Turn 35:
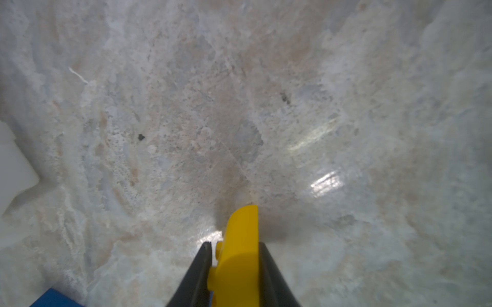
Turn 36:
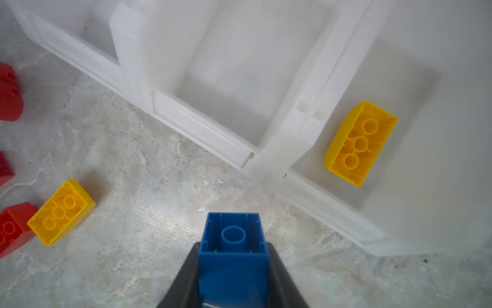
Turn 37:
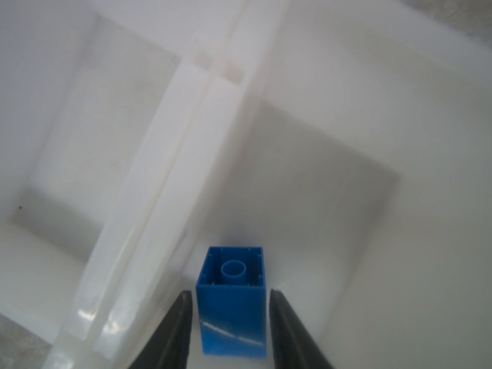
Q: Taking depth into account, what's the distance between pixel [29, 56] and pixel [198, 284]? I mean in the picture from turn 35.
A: 14.2 cm.
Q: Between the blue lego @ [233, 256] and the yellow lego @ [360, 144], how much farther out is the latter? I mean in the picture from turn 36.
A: 7.5 cm.
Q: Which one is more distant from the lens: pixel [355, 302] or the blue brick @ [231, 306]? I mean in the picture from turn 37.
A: Pixel [355, 302].
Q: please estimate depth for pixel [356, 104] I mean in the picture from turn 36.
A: 17.0 cm.
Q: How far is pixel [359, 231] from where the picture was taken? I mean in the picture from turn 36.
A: 14.0 cm.
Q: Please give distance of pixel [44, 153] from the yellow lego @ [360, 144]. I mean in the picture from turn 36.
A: 33.4 cm.
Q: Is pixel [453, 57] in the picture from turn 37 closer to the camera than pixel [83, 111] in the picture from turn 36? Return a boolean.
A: True
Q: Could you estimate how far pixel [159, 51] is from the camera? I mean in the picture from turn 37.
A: 13.0 cm.
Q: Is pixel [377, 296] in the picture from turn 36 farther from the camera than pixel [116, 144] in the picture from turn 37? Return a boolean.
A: True
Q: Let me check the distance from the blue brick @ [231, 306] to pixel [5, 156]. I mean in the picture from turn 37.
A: 15.0 cm.
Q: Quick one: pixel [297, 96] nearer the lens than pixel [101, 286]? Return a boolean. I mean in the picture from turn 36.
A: True
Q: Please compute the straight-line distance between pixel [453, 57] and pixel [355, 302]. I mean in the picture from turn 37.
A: 12.0 cm.
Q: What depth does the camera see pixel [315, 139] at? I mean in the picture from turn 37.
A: 13.6 cm.
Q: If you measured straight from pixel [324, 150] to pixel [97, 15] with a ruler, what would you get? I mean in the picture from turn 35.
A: 12.5 cm.
